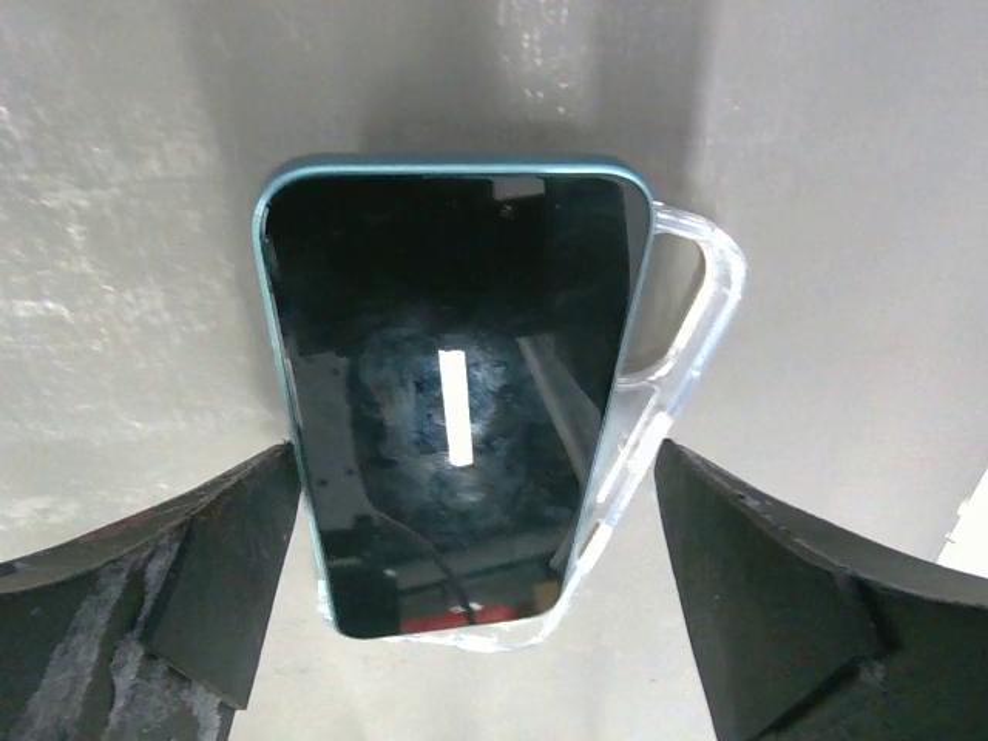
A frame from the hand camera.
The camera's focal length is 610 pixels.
Q1. 100 mm wide hole, the phone pass or not
Return a boolean.
A1. true

Q2. Please tell me the depth of the phone as seen from the camera. Give it in millimeters.
A2. 115

